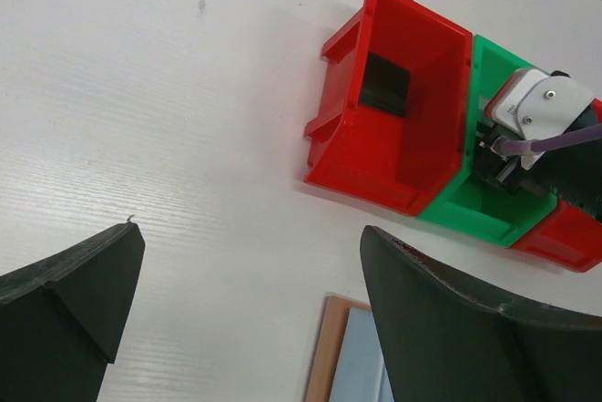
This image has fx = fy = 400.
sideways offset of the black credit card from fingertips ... right by 132 millimetres
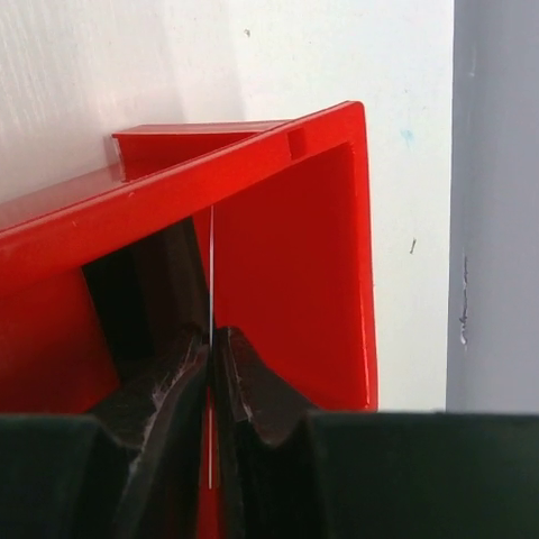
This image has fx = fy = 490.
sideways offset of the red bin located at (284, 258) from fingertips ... right by 26 millimetres
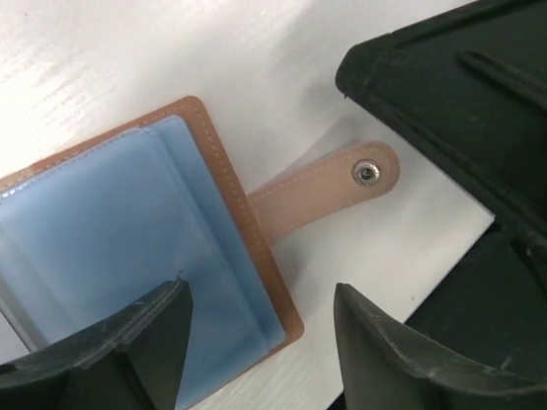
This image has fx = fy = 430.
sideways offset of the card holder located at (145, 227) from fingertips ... left by 38 millimetres
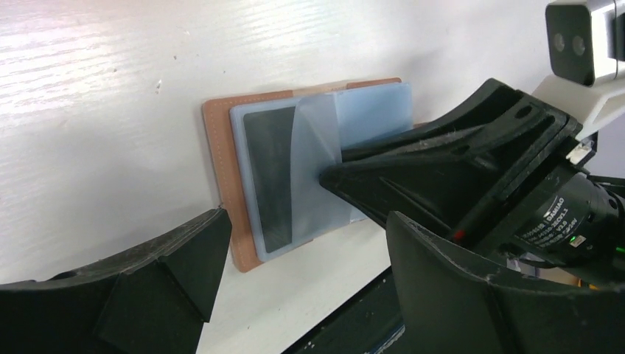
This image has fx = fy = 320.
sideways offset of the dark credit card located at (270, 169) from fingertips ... left by 24 millimetres
